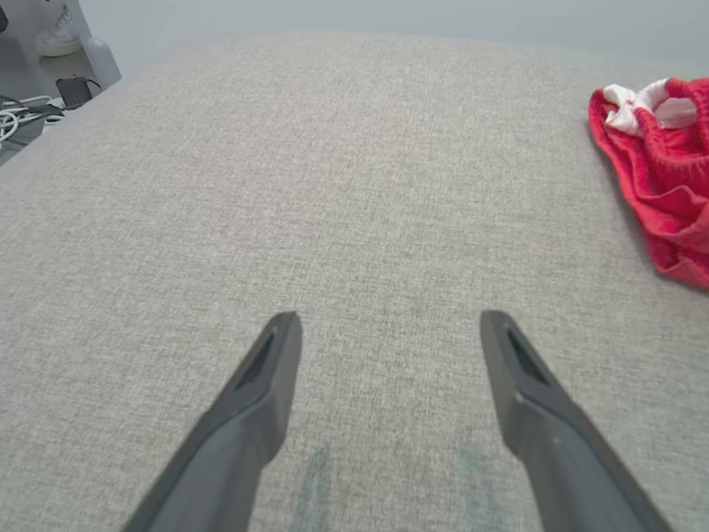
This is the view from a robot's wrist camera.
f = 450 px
The surface at (599, 139) or the surface at (56, 507): which one is farther away from the camera?
The surface at (599, 139)

The surface at (405, 170) — depth (inches)?
9.0 in

What's the depth to the surface at (313, 453) (inches)?
5.5 in

The surface at (568, 123) vs the surface at (574, 222): is the first one farther from the camera?
Yes

Can you tell how far the surface at (385, 302) is from the camera (inches)?
6.8 in

What is the direct line distance between the surface at (56, 507) and the surface at (313, 453) (inches)?
3.1 in

